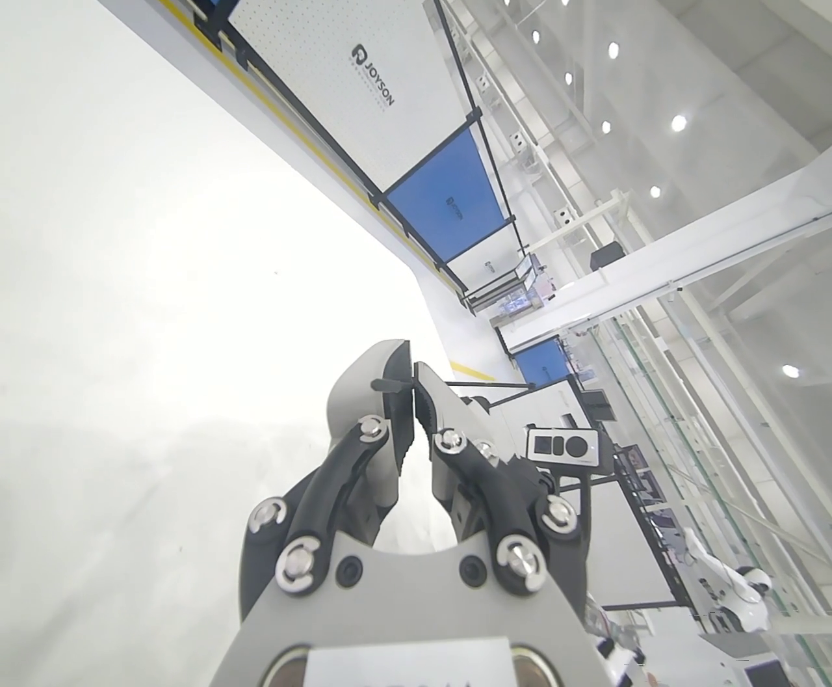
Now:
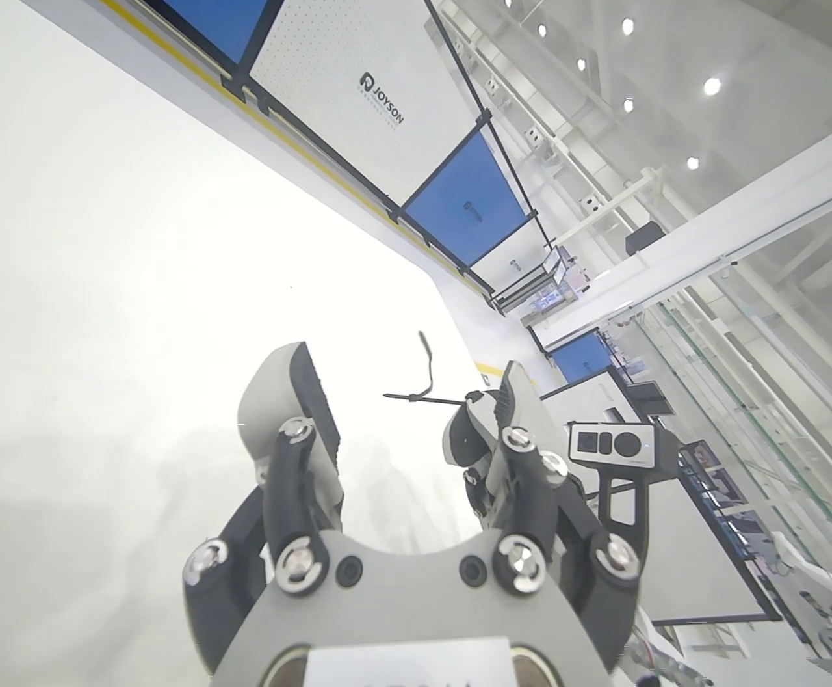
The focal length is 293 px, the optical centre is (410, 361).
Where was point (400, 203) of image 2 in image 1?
[383, 188]
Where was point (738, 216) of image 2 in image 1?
[690, 245]
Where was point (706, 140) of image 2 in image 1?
[669, 173]
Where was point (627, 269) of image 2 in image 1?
[589, 283]
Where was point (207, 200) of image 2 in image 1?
[192, 164]
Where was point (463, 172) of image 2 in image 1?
[448, 167]
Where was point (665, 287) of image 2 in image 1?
[620, 304]
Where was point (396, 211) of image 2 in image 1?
[377, 196]
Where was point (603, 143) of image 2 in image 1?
[580, 159]
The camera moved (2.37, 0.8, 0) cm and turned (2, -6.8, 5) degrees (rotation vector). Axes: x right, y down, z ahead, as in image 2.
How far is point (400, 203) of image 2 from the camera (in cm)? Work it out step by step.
In image 1: (383, 188)
Lens distortion: small
Corrected for the turn = (383, 188) rotated by (-2, 6.8, -5) degrees = (404, 204)
Shift in x = 404 − 400 = 4 px, too small to triangulate
Estimated depth ≈ 254.3 cm
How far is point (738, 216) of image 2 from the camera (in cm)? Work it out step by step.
In image 1: (690, 245)
Lens distortion: too large to triangulate
Estimated depth ≈ 236.8 cm
